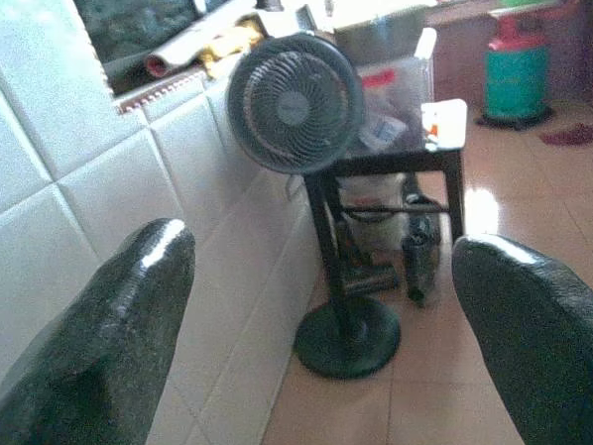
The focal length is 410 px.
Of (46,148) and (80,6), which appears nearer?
(46,148)

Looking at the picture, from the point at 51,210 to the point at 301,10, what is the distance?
1050mm

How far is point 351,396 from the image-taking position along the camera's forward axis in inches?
37.49

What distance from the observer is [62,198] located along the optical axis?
18.50 inches

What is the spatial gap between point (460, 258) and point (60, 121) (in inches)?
19.88

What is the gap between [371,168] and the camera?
1101 mm

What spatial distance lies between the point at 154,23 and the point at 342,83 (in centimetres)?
37.5

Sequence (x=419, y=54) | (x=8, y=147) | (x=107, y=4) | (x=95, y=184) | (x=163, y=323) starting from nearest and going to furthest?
1. (x=163, y=323)
2. (x=8, y=147)
3. (x=95, y=184)
4. (x=107, y=4)
5. (x=419, y=54)

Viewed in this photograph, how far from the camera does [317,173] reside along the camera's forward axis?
86.3 centimetres

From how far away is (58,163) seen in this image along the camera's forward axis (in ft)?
1.53

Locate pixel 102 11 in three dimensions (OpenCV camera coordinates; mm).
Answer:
(-298, -325, 621)

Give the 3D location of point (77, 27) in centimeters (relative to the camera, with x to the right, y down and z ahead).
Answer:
(-27.2, -24.4, 50.5)

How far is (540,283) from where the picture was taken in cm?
7.2

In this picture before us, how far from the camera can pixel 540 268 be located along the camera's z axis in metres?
0.08

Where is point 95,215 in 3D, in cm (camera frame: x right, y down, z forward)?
(-25.1, -0.9, 51.0)

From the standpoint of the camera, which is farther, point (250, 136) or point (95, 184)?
point (250, 136)

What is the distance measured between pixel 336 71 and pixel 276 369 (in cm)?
69.3

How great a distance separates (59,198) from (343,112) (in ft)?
1.50

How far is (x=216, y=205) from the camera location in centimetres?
78.4

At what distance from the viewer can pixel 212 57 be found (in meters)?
0.82

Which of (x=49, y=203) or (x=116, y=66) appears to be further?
(x=116, y=66)

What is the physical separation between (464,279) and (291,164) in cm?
66.1

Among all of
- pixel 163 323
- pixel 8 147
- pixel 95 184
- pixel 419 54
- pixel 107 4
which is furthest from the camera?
pixel 419 54
